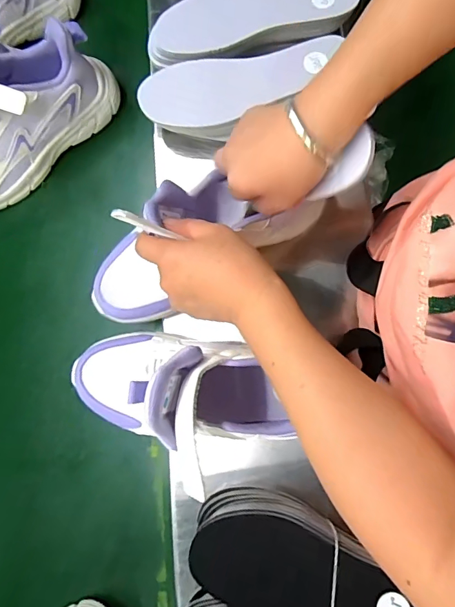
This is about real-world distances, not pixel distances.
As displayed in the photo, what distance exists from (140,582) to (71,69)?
0.537 metres

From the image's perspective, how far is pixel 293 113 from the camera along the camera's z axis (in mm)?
275

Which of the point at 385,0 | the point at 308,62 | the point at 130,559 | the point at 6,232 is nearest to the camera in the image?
the point at 385,0

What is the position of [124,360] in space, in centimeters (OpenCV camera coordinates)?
(-9.1, 4.9, 40.9)

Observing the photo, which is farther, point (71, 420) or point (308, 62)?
point (71, 420)

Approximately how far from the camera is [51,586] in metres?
0.471

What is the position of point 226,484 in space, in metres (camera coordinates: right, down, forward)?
(0.003, 0.177, 0.448)

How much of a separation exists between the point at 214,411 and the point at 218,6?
1.434ft

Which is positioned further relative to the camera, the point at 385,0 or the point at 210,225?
the point at 210,225

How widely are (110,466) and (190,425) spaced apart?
0.699ft

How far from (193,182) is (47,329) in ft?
0.787

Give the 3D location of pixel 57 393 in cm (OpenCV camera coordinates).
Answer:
(-18.4, 9.5, 50.8)

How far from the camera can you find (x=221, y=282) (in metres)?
0.291

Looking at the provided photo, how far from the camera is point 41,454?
499 millimetres

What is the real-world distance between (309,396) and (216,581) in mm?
231

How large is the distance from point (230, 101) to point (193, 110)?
4.0 centimetres

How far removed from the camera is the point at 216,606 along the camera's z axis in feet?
1.249

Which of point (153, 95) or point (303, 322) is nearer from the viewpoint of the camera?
point (303, 322)

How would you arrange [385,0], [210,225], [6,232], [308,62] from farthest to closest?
[6,232] > [308,62] > [210,225] > [385,0]

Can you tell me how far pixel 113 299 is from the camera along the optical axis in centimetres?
42.3

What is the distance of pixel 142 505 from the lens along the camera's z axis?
0.486 meters

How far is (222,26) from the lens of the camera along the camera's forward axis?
17.83 inches

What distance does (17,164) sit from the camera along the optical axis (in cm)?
49.6
